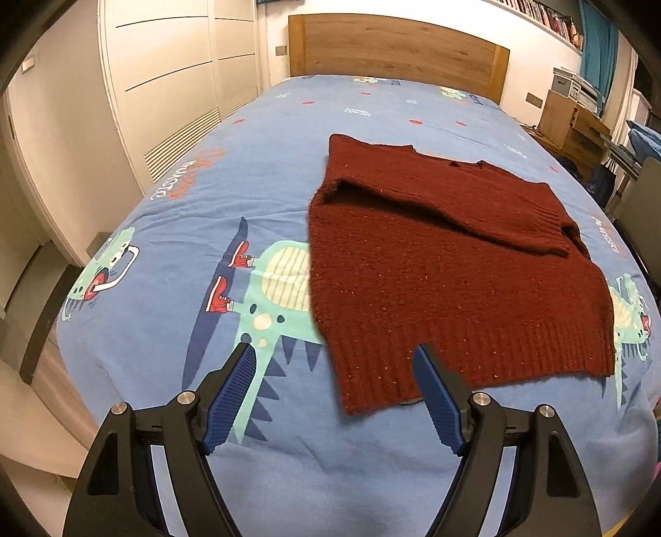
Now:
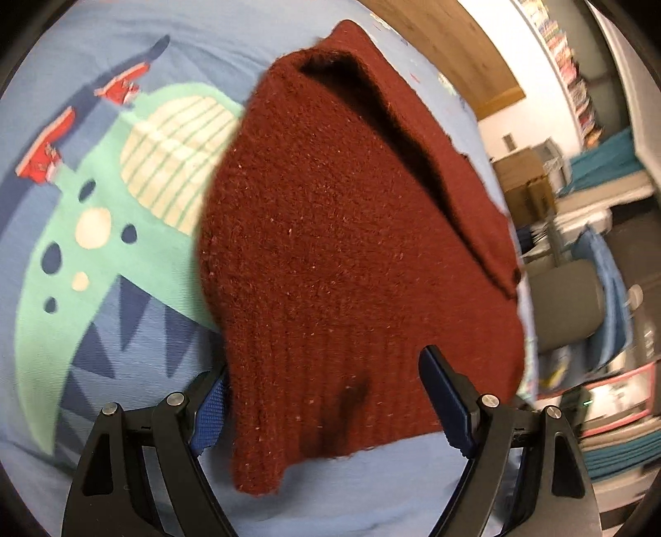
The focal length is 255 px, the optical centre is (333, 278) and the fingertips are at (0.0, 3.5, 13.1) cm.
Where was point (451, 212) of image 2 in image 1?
[463, 227]
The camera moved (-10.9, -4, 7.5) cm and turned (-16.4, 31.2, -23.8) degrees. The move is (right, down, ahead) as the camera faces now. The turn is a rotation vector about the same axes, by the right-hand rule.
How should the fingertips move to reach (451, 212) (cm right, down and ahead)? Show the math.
Match in image 1: (463, 227)
Lens distortion: significant, but it mostly cancels in the depth
Corrected for the turn = (463, 227) rotated by (16.4, -31.2, 23.8) degrees = (344, 185)
Shift in x = 344 − 451 = -107 px
Pixels from centre = 344 − 333 = 11 px
Depth = (focal length × move right − pixels from centre × move ahead) / shift = (255 × (-10.9) − 11 × 7.5) / (-107) = (-2779.5 − 82.5) / (-107) = -2862 / (-107) = 26.7 cm
Right of the camera ≈ 13.7 cm
Down from the camera ≈ -7.7 cm
Offset = (right, down, depth) − fingertips = (13.7, -7.7, 26.7) − (0.0, 3.5, 13.1) = (13.7, -11.2, 13.6) cm
Is that point where the fingertips would close? no
